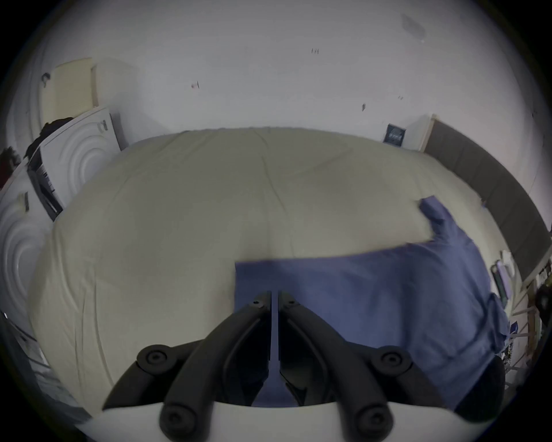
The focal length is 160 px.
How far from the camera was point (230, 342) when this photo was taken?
55 millimetres

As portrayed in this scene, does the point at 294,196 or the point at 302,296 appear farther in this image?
the point at 294,196

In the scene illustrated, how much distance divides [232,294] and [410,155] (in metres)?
0.700

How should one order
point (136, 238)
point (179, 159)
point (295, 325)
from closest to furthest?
point (295, 325)
point (136, 238)
point (179, 159)

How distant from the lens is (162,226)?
0.783 feet

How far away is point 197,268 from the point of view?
0.193m

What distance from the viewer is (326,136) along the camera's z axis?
1.595ft

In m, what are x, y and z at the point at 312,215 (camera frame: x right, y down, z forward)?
(0.056, -0.009, 0.249)

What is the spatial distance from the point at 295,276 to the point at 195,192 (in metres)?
0.245

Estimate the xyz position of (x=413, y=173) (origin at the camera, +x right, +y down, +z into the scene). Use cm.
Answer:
(40.3, -14.0, 35.5)

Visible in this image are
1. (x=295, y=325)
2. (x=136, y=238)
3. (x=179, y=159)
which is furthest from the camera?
(x=179, y=159)

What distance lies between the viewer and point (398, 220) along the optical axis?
0.792 ft

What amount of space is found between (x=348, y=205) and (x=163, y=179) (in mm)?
418

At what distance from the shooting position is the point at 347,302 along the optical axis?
0.168 meters

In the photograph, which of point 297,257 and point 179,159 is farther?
point 179,159

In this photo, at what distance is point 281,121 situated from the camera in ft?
2.013

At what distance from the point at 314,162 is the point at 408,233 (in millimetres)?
252

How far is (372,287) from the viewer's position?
0.582ft

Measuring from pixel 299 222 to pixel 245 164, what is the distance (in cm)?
20.4

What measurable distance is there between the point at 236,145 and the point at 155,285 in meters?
0.407

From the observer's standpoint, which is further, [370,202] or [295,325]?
[370,202]

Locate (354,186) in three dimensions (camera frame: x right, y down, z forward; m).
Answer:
(0.157, -0.070, 0.300)

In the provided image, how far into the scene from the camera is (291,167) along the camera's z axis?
34.2 centimetres
